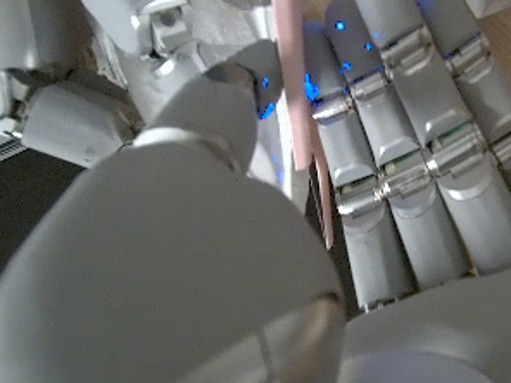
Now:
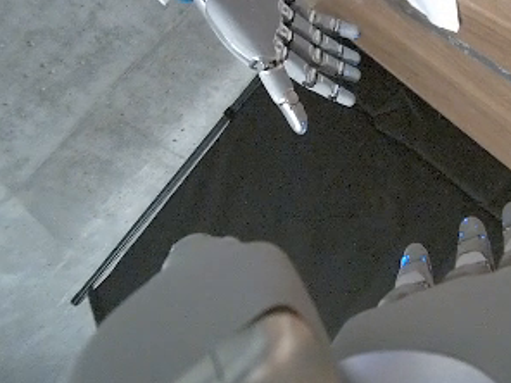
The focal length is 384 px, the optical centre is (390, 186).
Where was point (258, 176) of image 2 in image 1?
hidden
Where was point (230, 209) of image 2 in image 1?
hidden
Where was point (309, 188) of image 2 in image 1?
hidden
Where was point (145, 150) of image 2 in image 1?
hidden
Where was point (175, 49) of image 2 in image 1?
out of view
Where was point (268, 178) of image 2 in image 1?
hidden
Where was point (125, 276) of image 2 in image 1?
out of view
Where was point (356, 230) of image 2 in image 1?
hidden
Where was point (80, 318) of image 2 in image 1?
out of view
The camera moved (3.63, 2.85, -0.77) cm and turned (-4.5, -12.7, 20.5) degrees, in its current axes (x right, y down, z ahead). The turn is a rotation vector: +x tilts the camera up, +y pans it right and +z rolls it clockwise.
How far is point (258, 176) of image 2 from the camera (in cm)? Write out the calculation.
In image 1: hidden, so can't triangulate
Depth by eye ≈ 88.4 cm
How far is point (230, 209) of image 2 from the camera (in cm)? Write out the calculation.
In image 1: hidden, so can't triangulate
Depth by eye ≈ 88.3 cm
